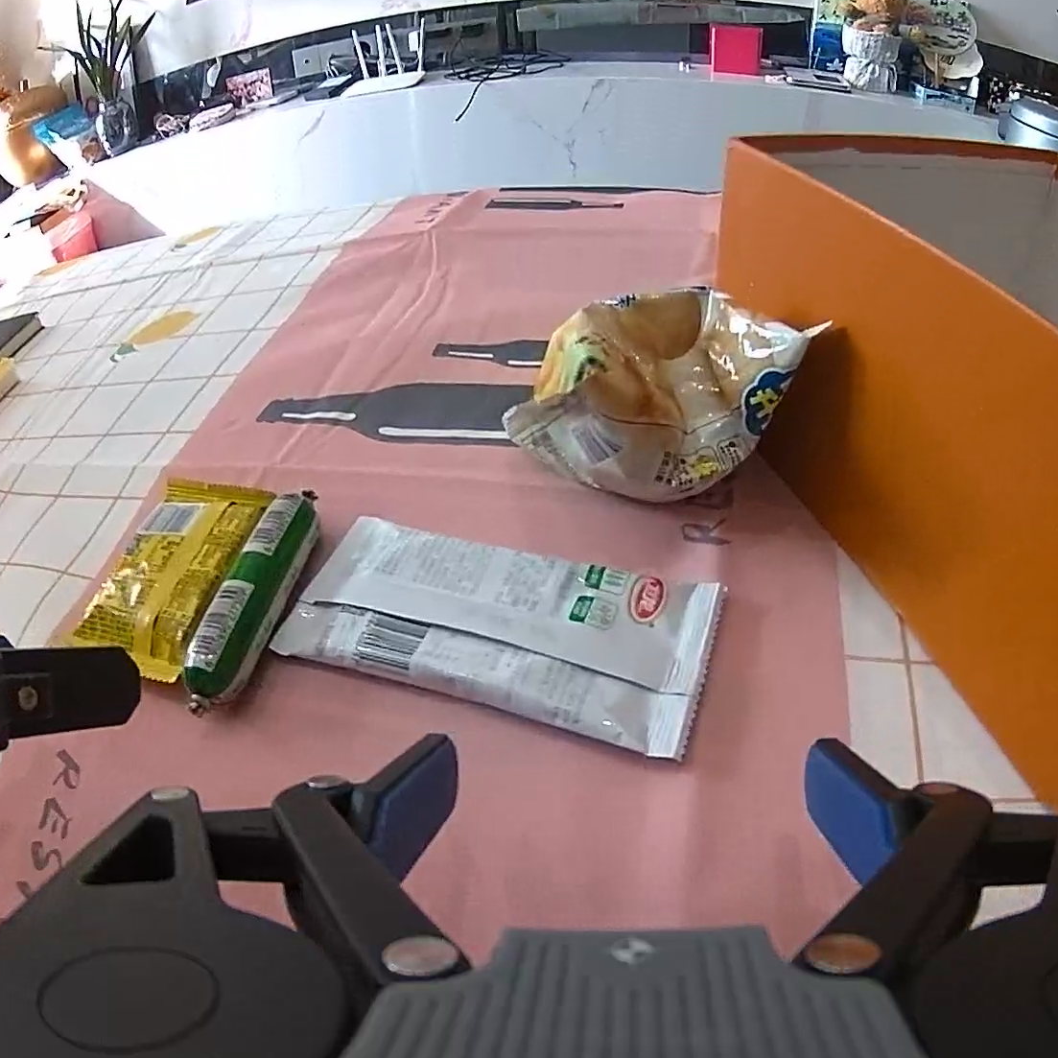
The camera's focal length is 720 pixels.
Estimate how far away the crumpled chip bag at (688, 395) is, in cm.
23.4
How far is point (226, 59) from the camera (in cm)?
145.0
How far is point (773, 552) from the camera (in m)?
0.252
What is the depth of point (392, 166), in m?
1.509
